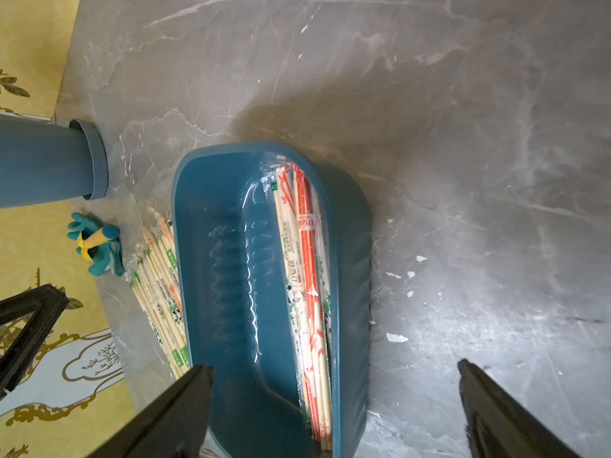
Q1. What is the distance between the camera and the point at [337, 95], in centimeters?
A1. 18.7 cm.

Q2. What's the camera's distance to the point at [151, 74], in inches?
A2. 13.5 in.

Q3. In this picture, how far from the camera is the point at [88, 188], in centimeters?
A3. 48.5 cm.

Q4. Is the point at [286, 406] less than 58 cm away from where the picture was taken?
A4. Yes.

